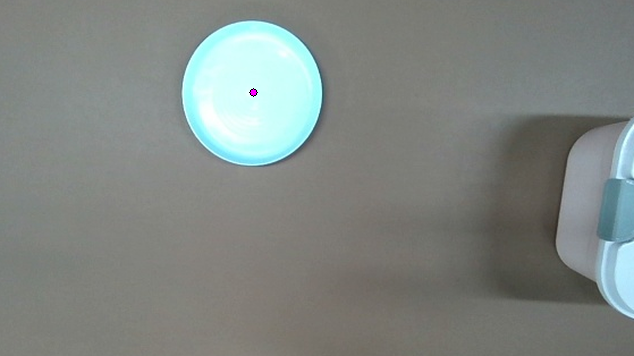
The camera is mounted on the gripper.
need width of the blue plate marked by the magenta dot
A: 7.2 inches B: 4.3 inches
A
